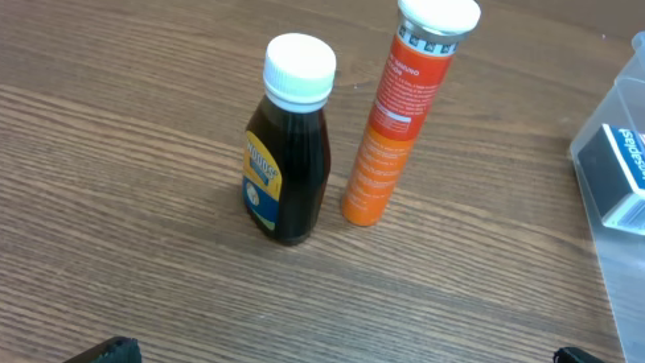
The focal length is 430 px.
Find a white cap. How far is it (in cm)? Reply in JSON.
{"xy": [299, 70], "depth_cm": 17.2}
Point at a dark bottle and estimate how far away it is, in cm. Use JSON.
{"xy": [287, 149], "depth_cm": 19.9}
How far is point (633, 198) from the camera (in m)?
0.265
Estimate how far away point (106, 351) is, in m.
0.083
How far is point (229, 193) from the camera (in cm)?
26.6
